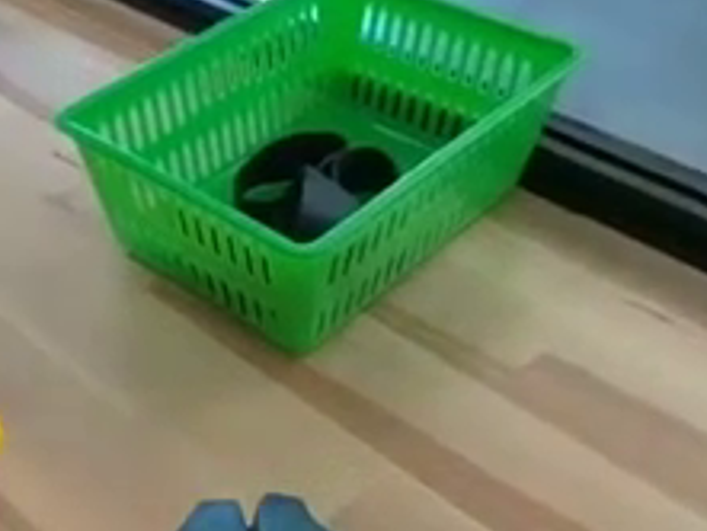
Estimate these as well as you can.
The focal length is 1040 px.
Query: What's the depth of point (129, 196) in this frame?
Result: It's roughly 13.3in from the lens.
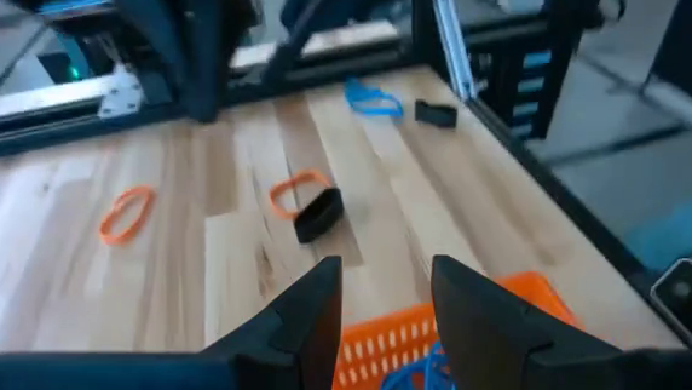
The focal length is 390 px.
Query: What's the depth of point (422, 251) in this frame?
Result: It's roughly 12.8in from the lens.
